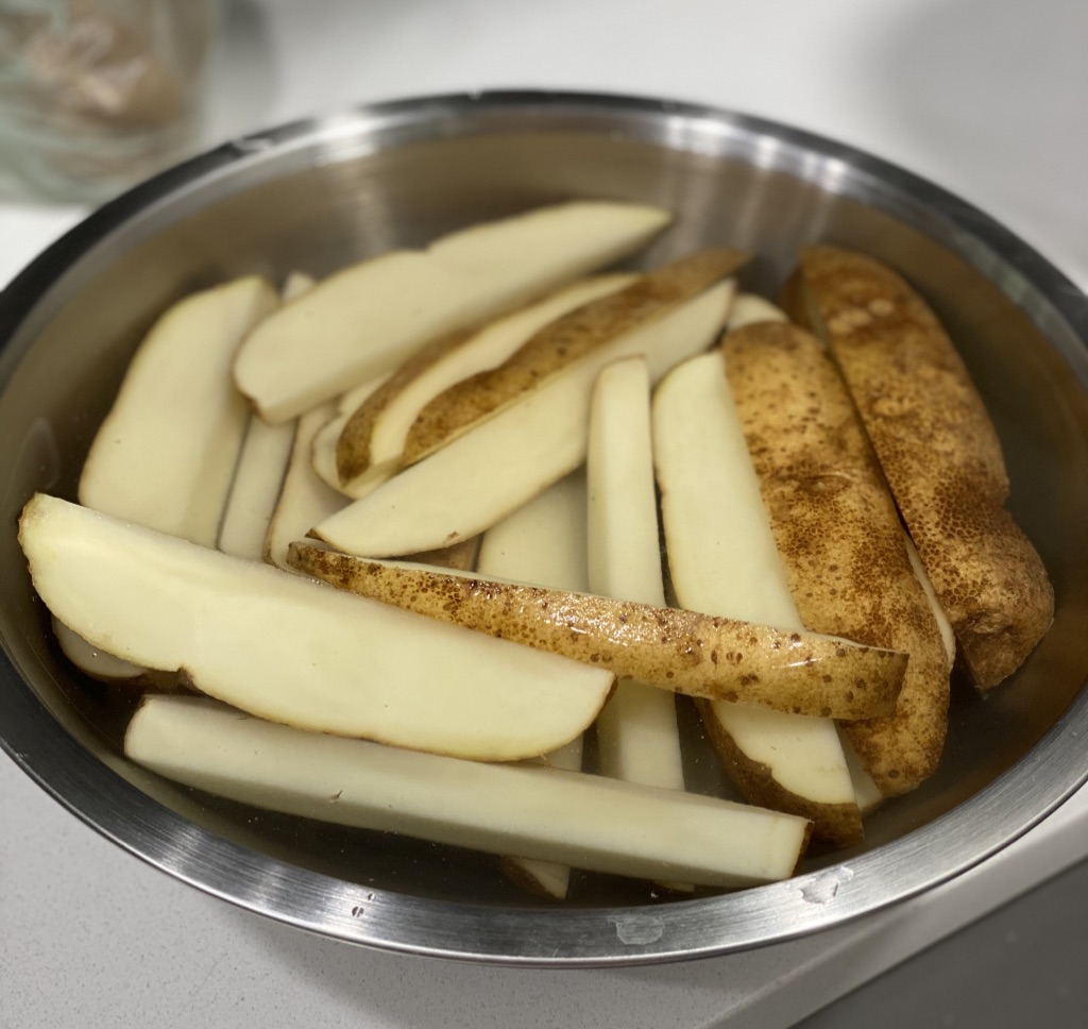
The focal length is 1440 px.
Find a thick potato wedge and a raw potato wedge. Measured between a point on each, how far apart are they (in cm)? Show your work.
Thick potato wedge: at (635, 637), depth ~ 24.0 cm
Raw potato wedge: at (462, 800), depth ~ 23.5 cm
Offset in the image plane ~ 3.9 cm
Depth offset = 24.0 - 23.5 = 0.5 cm
Total distance = sqrt(offset in the image plane**2 + depth offset**2) = sqrt(3.9**2 + 0.5**2) = 3.9 cm
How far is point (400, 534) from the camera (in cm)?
26.0
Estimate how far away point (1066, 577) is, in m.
0.271
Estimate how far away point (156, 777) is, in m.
0.240
